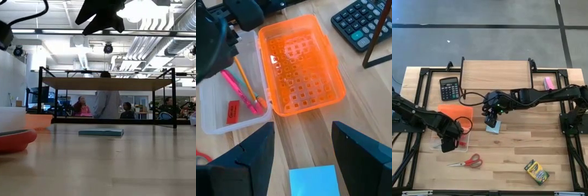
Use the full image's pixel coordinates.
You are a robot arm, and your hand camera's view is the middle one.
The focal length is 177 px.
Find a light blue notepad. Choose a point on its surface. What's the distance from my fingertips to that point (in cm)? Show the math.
Where the fingertips would meet: pixel (305, 128), depth ≈ 10.9 cm
Light blue notepad: pixel (314, 182), depth ≈ 28.5 cm
Ahead = object depth - fingertip depth = 28.5 - 10.9 = 17.6 cm
Right of the fingertips ≈ 3.1 cm
Down from the fingertips ≈ 11.8 cm
Straight-line distance = √(ahead² + right² + down²) = √(17.6² + 3.1² + 11.8²) = 21.4 cm
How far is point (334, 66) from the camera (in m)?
0.338
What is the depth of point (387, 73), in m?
0.341
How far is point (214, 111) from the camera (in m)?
0.363
